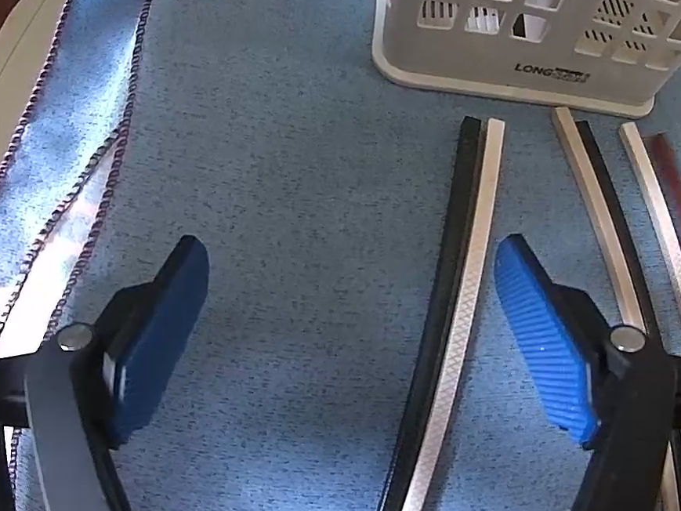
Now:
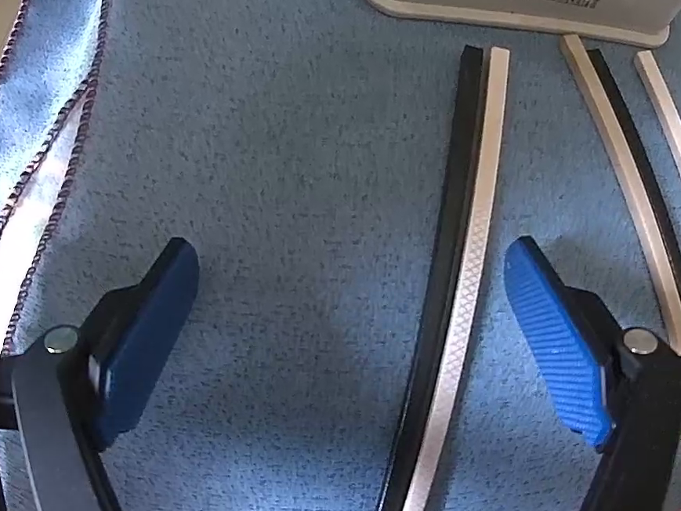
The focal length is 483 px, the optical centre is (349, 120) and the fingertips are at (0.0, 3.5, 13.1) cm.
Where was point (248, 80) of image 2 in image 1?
[266, 139]
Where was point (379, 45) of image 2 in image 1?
[385, 114]
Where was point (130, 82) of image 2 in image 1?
[158, 135]
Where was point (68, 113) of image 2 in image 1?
[100, 159]
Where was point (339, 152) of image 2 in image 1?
[348, 210]
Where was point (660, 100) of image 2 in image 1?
[641, 167]
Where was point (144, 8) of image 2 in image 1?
[172, 65]
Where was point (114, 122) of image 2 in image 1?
[142, 171]
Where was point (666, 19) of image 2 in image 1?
[651, 92]
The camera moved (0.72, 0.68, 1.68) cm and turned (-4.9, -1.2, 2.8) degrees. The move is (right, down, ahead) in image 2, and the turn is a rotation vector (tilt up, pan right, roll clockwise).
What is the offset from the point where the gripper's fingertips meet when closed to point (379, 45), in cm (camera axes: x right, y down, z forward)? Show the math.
In image 1: (385, 114)
Lens distortion: small
With the camera's turn undone = (385, 114) rotated by (4.9, 1.2, -2.8) degrees = (394, 70)
Parallax in y = 70 − 45 = 25 px
Pixels from centre = 70 − 120 = -50 px
Depth = (focal length × move down − pixels from centre × move ahead) ÷ parallax = (483 × 0.68 − (-50) × 1.68) ÷ 25 = (328.44 − (-84)) ÷ 25 = 412.44 ÷ 25 = 16.5 cm
Right of the camera = (x − centre x) × depth ÷ focal length = (379 − 349) × 16.5 ÷ 483 = 1.0 cm
Down from the camera = (y − centre y) × depth ÷ focal length = (45 − 120) × 16.5 ÷ 483 = -2.6 cm
Offset = (right, down, depth) − fingertips = (1.0, -2.6, 16.5) − (0.0, 3.5, 13.1) = (1.0, -6.1, 3.4) cm
Would closing now pinch that exact spot? no
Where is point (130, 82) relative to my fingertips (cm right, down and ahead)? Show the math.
In image 1: (158, 135)
Lens distortion: too large to triangulate
Depth by eye ≈ 14.5 cm
Right of the camera ≈ -7.1 cm
Down from the camera ≈ -1.2 cm
Offset = (right, down, depth) − fingertips = (-7.1, -1.2, 14.5) − (0.0, 3.5, 13.1) = (-7.1, -4.7, 1.4) cm
Would closing now pinch that exact spot? no
